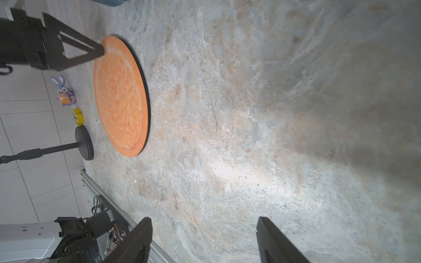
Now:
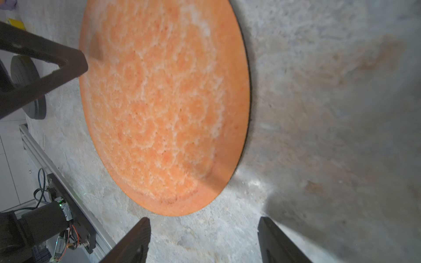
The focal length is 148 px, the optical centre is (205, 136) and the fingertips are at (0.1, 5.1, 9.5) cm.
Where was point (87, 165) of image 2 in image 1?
[116, 177]
